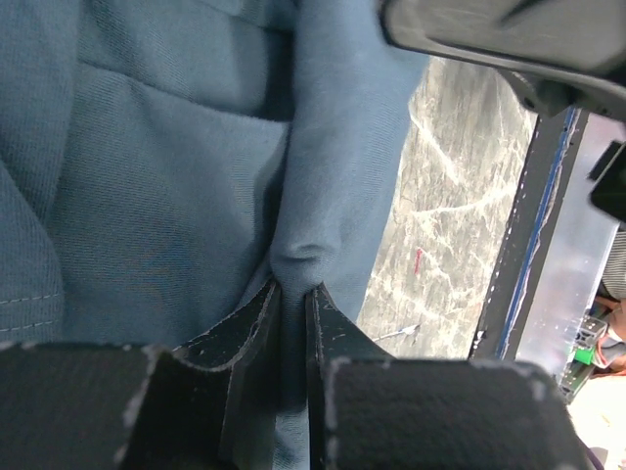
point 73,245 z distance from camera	4.1 inches
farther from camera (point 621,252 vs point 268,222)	Point 621,252
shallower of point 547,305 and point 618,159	Point 618,159
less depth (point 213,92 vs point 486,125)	Point 213,92
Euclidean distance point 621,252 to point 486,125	30.4 inches
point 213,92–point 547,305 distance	19.5 inches
